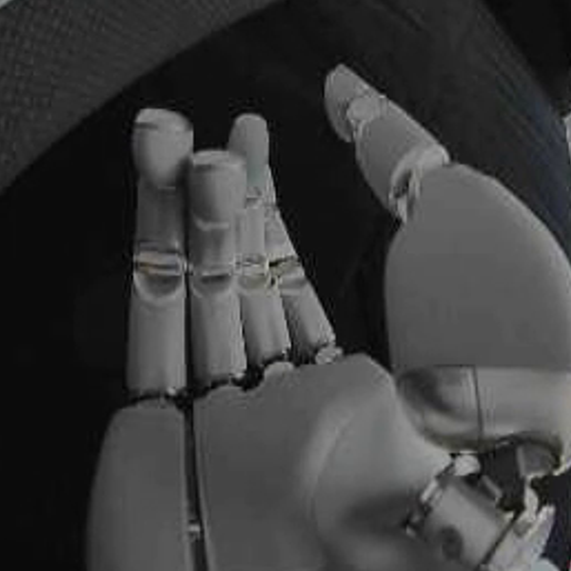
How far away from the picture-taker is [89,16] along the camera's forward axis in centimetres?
16.3

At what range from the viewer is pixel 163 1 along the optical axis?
0.678 feet

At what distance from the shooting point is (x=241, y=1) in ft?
0.962

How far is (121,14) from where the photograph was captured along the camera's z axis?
0.602 feet

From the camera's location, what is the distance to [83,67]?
19.4 centimetres

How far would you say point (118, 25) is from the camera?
0.191 metres
